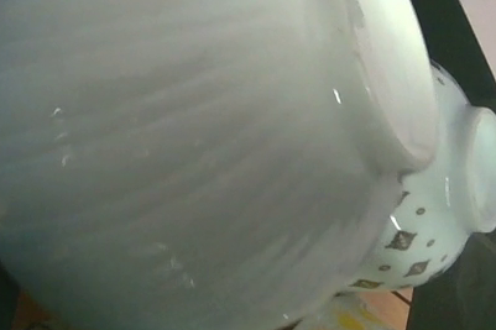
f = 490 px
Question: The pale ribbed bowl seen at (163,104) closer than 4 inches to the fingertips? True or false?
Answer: True

